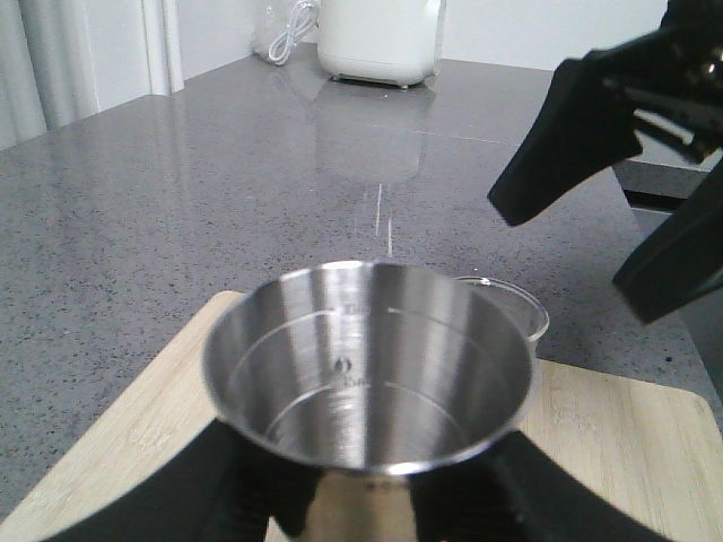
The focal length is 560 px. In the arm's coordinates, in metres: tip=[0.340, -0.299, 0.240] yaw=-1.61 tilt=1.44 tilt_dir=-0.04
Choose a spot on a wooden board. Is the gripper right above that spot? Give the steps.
Wooden board: pixel (644, 445)
Where the gripper would land: (360, 406)
Gap right in the picture ≈ 0.138 m
Gap up in the picture ≈ 0.098 m (measured parallel to the ground, though from here the point appears below the landing spot)
Picture right, in the arm's axes = (cos(yaw), sin(yaw)) = (cos(-1.61), sin(-1.61)) = (-0.039, -0.999)
Picture up, in the arm's axes = (-sin(yaw), cos(yaw)) = (0.999, -0.039)
Move = gap right × picture right + gap up × picture up = 0.138 × (-0.039, -0.999) + 0.098 × (0.999, -0.039) = (0.093, -0.142) m
Goal = tip + move = (0.340, -0.299) + (0.093, -0.142) = (0.433, -0.441) m
Length of the move = √(0.093² + (-0.142)²) = 0.170 m
Lined up (within 0.02 m)? 0.170 ≥ 0.02, so no
